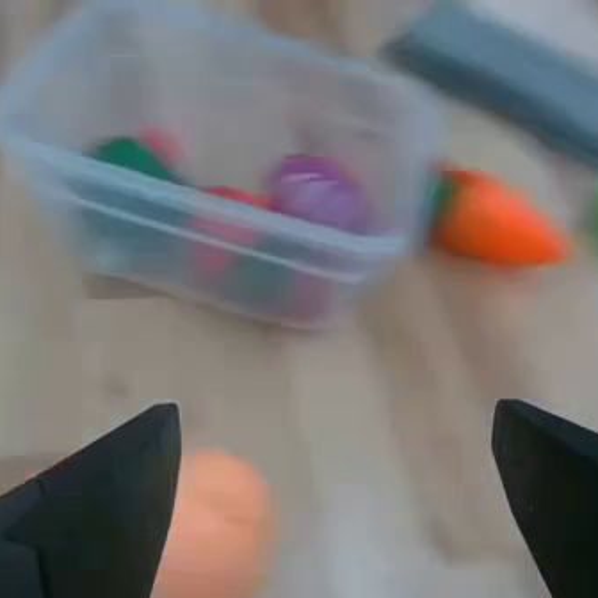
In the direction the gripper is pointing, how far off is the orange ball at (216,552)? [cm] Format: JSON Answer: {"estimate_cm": 4.9}
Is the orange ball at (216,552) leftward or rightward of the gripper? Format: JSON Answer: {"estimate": "left"}
